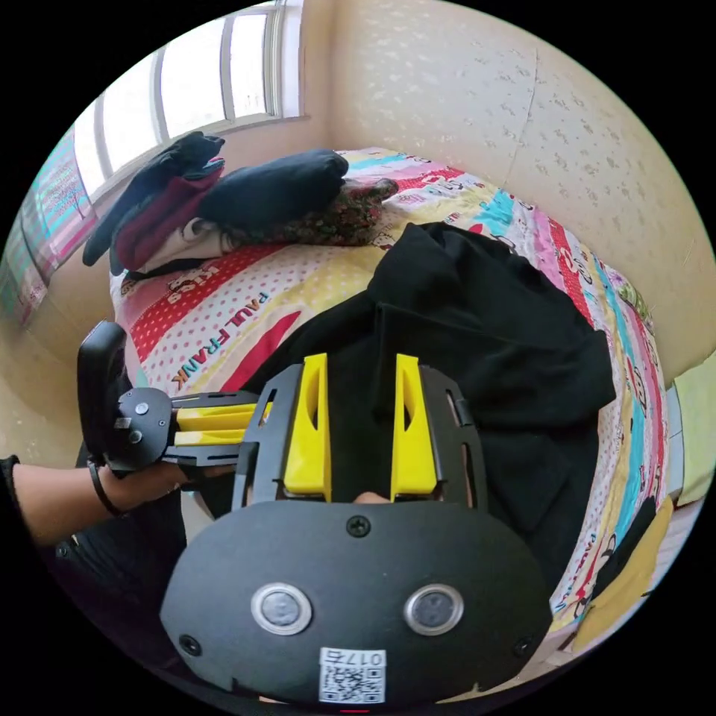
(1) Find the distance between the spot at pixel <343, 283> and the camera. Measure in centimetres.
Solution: 34.4 cm.
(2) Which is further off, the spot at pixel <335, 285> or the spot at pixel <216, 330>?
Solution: The spot at pixel <335, 285>.
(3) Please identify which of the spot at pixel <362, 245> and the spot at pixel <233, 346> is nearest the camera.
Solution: The spot at pixel <233, 346>.
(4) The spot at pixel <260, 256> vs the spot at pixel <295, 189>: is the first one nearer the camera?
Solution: No.
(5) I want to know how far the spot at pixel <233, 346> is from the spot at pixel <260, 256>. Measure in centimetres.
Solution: 22.3 cm.
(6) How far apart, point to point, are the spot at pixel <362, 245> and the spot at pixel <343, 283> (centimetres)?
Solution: 12.6 cm.
